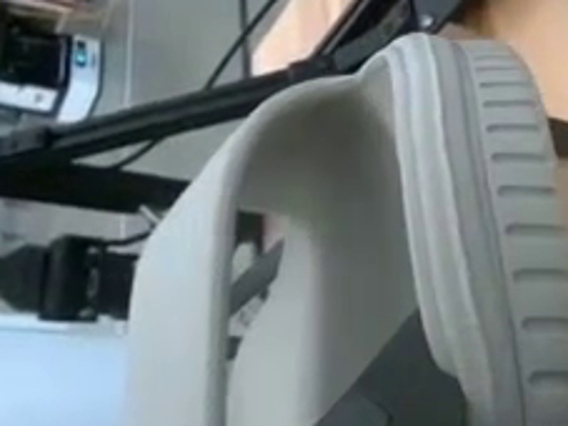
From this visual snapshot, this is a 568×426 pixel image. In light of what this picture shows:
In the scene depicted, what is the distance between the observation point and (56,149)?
652 millimetres

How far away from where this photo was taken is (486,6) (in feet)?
1.590

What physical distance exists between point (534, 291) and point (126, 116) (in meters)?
0.575

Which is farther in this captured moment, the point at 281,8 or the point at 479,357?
the point at 281,8

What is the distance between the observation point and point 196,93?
2.030 feet

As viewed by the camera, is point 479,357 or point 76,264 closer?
point 479,357

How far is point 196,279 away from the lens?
139 mm

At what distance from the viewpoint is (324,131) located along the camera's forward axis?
14.9cm

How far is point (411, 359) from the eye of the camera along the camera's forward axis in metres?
0.080

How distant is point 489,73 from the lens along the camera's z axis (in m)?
0.102

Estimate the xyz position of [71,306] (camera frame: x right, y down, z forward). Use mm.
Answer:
(-216, 97, 913)

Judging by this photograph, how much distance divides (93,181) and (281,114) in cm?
58.0

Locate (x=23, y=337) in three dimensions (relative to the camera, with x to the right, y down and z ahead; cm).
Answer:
(-87.3, 42.2, 303.2)

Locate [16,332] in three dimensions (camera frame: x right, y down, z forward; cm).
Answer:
(-90.0, 40.5, 304.0)

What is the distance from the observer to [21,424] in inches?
108.93

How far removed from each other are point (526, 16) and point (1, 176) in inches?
16.71

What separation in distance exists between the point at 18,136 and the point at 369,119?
559 millimetres

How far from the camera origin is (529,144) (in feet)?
0.311
